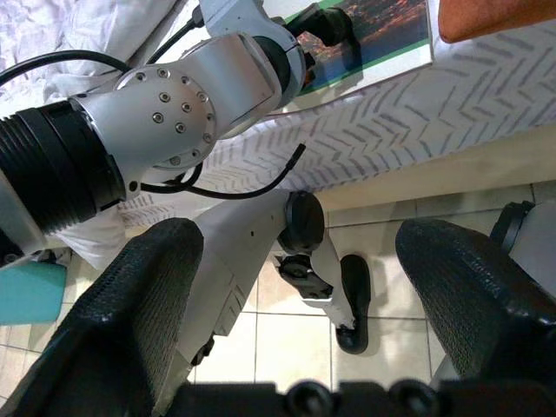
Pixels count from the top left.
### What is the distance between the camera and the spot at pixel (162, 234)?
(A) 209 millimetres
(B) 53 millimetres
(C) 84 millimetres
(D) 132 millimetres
(C)

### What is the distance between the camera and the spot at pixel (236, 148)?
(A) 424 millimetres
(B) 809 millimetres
(A)

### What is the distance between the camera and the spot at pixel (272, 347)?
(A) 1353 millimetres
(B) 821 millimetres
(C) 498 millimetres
(B)

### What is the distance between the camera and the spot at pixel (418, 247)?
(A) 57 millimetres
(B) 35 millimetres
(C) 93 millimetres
(C)

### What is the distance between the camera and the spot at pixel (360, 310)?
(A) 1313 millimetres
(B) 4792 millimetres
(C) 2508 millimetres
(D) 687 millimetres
(D)

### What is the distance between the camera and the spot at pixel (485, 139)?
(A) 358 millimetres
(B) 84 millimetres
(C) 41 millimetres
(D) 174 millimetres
(A)

